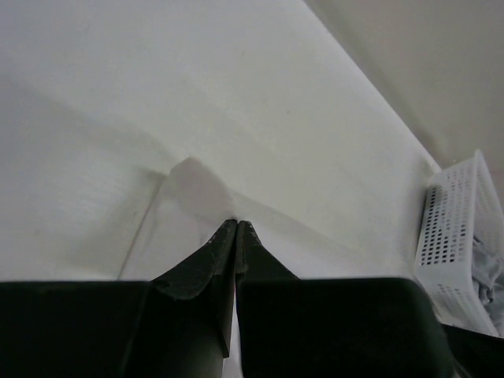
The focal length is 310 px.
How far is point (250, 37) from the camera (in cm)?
36.6
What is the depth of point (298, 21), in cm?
44.1
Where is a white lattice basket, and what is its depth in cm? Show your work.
Location: (462, 205)
Edge pixels: (455, 318), (465, 161)
Span in pixels = √((465 − 455)² + (318 − 161)²) = 157 px
Actual span ≈ 32.3 cm
Depth = focal length × actual span / span in pixels = 310 × 32.3 / 157 = 63.8 cm
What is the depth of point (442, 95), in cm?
61.7
